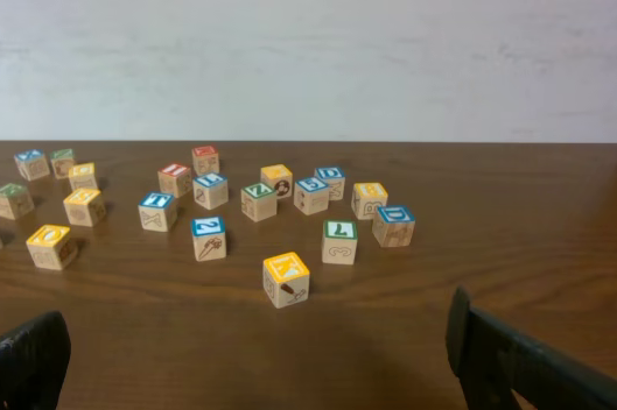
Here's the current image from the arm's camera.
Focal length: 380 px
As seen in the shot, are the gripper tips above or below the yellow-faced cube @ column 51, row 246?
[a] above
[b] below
[b]
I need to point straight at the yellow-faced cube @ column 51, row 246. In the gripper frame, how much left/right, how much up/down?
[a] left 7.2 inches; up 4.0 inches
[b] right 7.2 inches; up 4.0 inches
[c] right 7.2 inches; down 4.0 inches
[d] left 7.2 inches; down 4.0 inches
[d]
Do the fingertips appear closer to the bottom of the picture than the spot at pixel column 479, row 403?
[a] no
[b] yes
[a]
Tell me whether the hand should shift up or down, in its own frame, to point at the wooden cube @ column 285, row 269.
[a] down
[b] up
[a]
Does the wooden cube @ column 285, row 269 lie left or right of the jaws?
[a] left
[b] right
[b]
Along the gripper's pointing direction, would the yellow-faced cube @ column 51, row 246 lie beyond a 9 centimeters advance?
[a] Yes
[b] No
[a]
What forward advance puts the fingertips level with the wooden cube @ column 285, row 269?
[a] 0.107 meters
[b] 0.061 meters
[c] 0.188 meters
[c]
